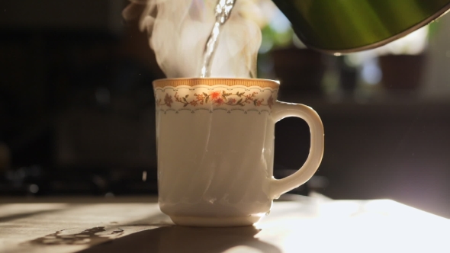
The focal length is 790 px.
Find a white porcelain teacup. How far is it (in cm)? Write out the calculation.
Pixel: (223, 149)
Edge pixels: (159, 200), (295, 104)
Size in the image = sqrt((295 - 159)^2 + (200 - 104)^2) = 166 px
Actual size ≈ 10.0 cm
Depth = focal length * actual size / size in the image = 790 * 10.0 / 166 = 47.6 cm
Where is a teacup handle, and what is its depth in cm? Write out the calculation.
Pixel: (313, 148)
Edge pixels: (295, 187), (303, 104)
Size in the image = sqrt((303 - 295)^2 + (187 - 104)^2) = 83 px
Actual size ≈ 5.2 cm
Depth = focal length * actual size / size in the image = 790 * 5.2 / 83 = 49.5 cm
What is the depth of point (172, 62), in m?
0.602
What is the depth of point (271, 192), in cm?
48.7
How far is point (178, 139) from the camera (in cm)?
47.8
